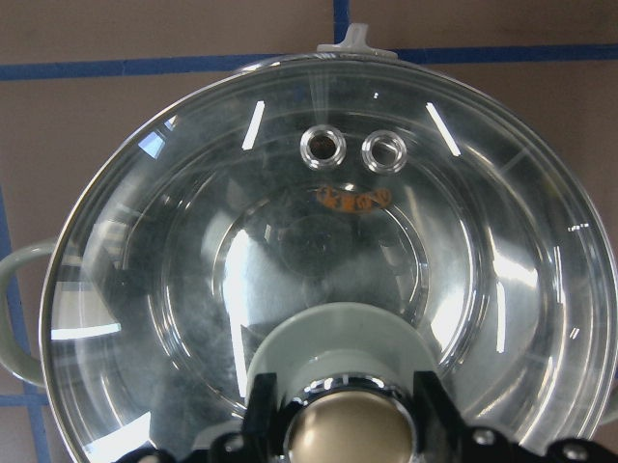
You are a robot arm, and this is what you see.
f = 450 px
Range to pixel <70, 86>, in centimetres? 29.1 cm
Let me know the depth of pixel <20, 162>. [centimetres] 30.1 cm
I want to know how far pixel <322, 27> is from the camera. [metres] 0.287 m
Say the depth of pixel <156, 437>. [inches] 8.0 in
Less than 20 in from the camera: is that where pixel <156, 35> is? yes
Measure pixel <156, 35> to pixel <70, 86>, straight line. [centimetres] 6.6 cm
